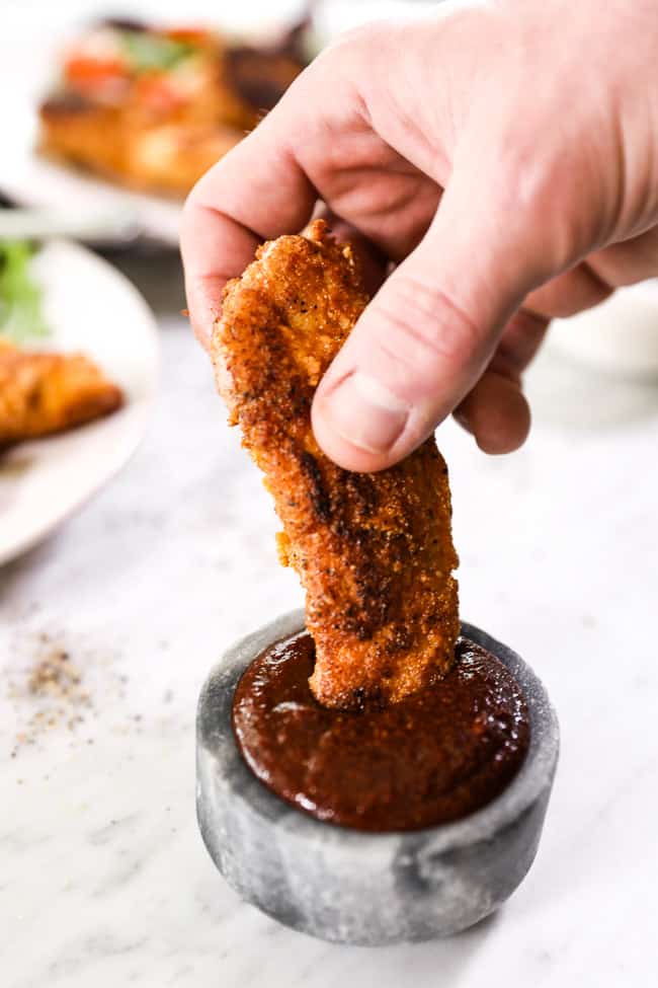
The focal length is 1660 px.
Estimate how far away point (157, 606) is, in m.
0.514
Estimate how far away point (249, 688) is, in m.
0.396
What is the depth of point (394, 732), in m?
0.378
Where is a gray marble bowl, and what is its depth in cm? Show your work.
Pixel: (357, 860)
Edge pixels: (196, 806), (533, 854)
Size in pixels = √((533 − 196)² + (854 − 806)²) = 340 px
Real size ≈ 7.6 cm
Distance = focal length × real size ÷ size in pixels = 1660 × 7.6 ÷ 340 = 37.1 cm
